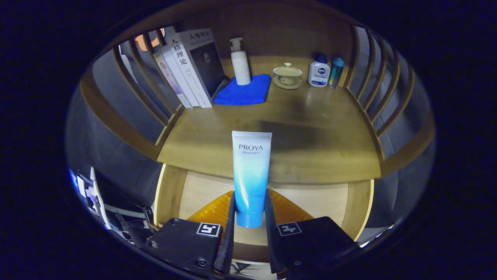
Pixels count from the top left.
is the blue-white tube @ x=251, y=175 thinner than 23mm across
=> No
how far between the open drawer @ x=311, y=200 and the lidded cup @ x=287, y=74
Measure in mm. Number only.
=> 373
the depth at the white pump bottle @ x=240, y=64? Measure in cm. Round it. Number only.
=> 27
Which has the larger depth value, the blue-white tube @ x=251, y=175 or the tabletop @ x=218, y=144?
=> tabletop
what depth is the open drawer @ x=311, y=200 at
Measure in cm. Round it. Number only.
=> 26
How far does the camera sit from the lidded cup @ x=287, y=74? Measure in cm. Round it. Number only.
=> 27
